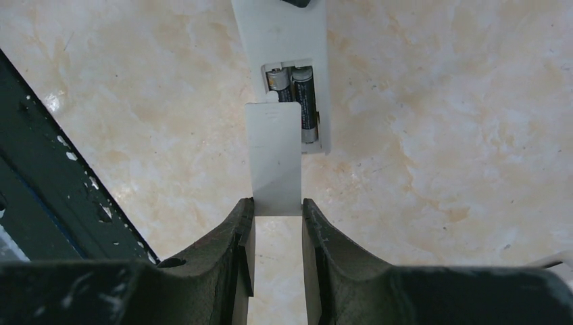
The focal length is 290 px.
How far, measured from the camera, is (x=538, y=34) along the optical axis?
0.731ft

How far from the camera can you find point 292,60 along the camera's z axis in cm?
12.4

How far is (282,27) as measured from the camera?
4.49 inches

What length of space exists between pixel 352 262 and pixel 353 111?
19.2 centimetres

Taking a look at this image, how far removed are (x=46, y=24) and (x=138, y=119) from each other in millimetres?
110

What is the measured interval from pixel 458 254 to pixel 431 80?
16.2 centimetres

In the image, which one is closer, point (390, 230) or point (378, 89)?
point (378, 89)

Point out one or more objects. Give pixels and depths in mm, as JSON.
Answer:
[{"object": "thin white battery cover", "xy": [273, 159], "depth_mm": 134}, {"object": "remote control", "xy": [287, 34], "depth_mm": 116}]

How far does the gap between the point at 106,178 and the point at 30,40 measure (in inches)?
5.33

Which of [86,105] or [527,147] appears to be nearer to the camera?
[527,147]

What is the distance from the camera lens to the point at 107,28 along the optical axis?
0.813 feet

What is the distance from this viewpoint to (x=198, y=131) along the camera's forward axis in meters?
0.263

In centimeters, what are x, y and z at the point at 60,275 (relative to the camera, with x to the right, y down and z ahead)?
(-2.6, 1.3, 3.3)

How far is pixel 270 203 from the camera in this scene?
146 mm

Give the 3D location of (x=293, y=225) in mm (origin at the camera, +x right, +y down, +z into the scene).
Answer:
(7, 58, 278)

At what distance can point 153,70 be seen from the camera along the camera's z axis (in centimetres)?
25.3

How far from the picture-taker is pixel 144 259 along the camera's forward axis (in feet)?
0.983
